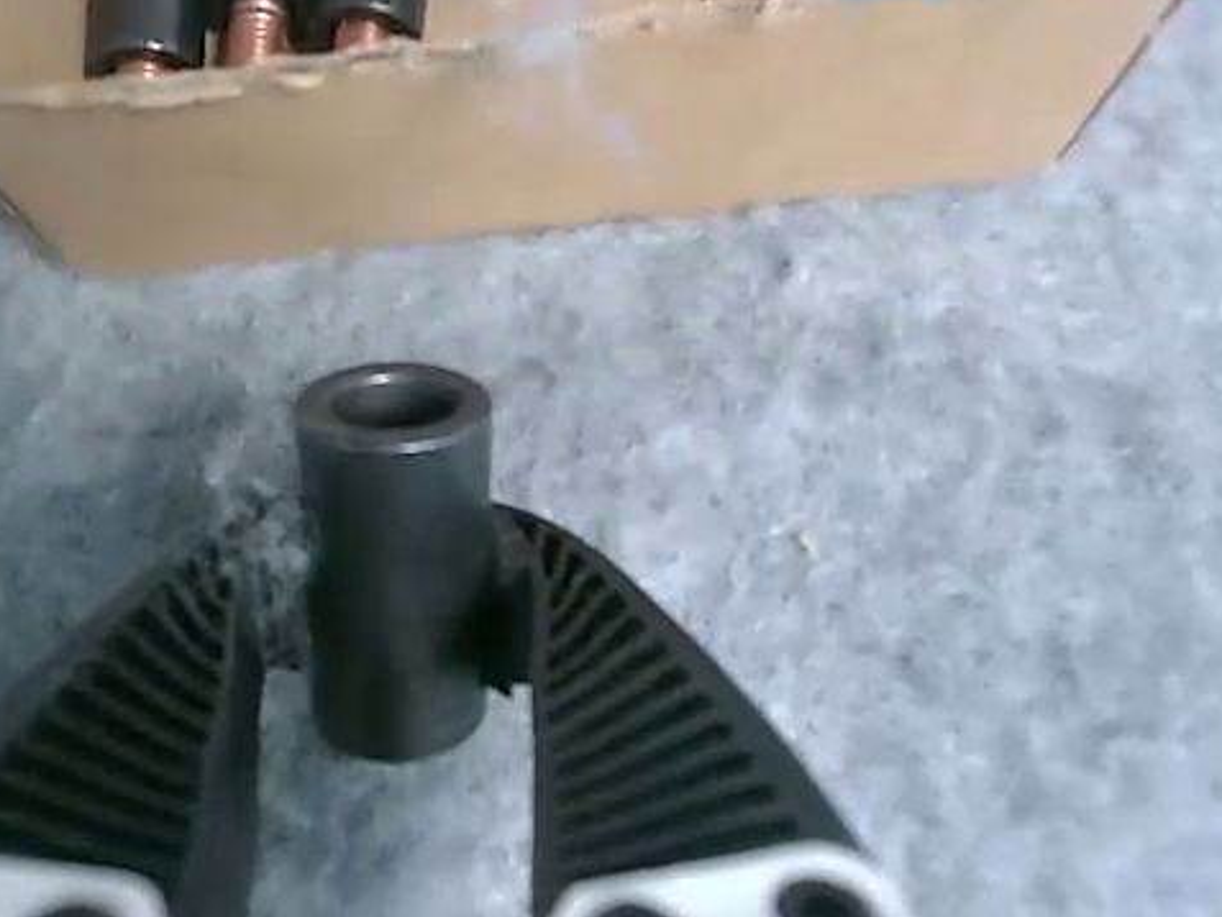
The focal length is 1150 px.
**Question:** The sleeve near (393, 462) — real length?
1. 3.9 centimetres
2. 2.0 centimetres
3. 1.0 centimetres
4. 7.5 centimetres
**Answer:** 1

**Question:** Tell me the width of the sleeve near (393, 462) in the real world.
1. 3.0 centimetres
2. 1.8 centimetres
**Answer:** 2

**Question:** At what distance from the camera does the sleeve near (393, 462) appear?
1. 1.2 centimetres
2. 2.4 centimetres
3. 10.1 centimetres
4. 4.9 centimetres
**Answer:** 3

